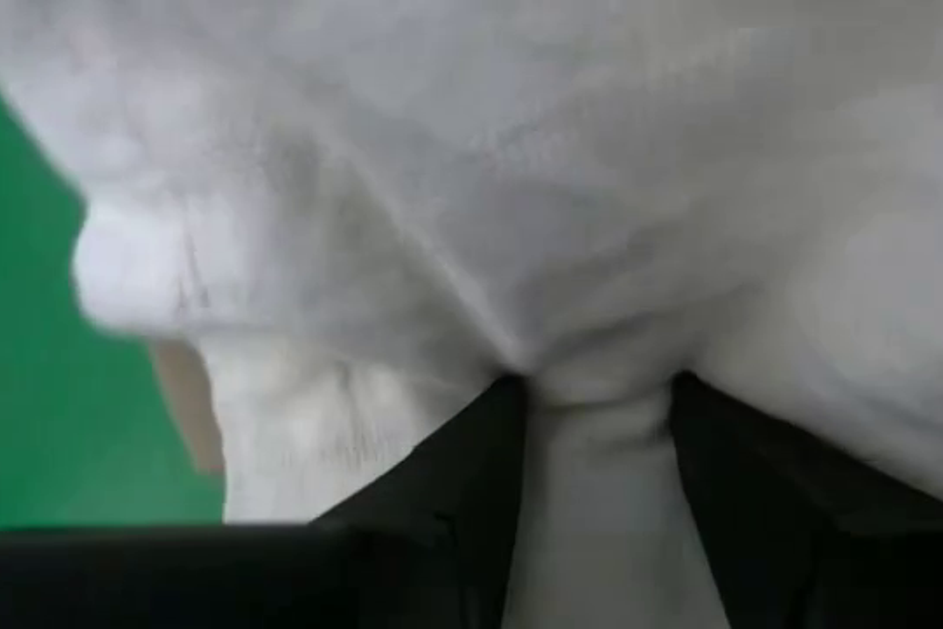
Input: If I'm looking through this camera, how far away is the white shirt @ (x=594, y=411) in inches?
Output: 4.2
